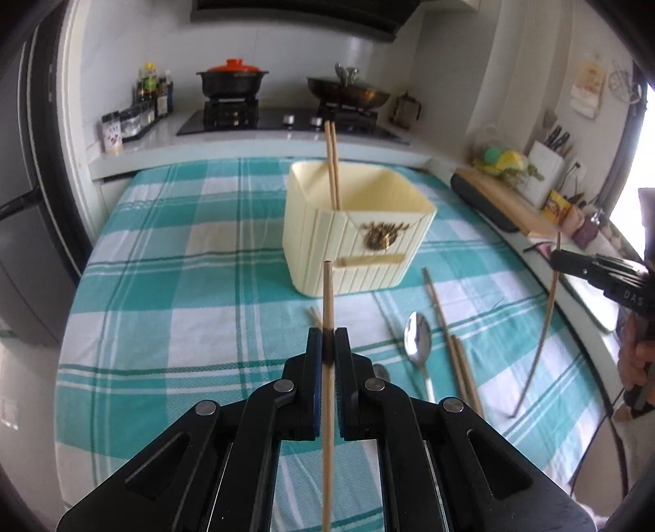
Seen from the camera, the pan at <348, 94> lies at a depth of 26.9 inches.
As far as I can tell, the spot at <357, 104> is 28.7 inches from the camera.
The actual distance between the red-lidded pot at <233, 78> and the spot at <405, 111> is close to 32.8 inches.
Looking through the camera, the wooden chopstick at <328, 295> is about 5.9 inches away.
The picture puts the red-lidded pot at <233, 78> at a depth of 22.5 inches.
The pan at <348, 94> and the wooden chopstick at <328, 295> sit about 31.6 inches from each other.
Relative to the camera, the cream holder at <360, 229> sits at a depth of 9.8 inches.
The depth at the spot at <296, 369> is 3.4 inches.
